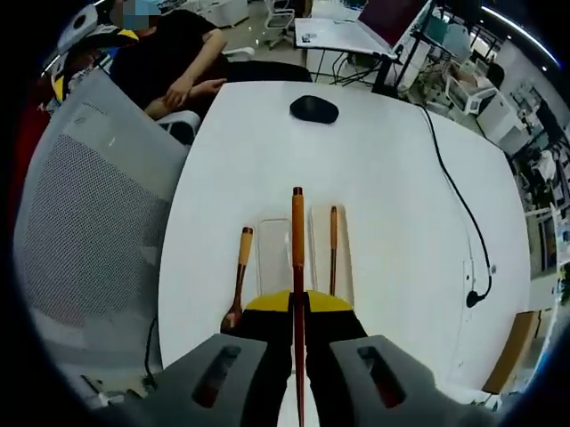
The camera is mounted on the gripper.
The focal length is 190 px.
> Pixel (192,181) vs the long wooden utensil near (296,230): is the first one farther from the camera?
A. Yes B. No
A. Yes
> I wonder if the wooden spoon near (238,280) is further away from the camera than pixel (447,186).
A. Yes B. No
B. No
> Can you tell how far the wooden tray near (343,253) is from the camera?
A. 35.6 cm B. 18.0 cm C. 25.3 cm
C. 25.3 cm
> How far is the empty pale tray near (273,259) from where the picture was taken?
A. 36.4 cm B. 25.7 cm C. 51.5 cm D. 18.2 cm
B. 25.7 cm
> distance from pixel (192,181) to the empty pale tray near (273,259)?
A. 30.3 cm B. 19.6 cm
B. 19.6 cm
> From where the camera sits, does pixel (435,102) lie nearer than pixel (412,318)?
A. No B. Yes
A. No
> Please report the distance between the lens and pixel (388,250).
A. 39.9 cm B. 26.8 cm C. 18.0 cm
B. 26.8 cm
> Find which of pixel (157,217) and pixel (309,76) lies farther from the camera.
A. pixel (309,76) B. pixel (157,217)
A. pixel (309,76)
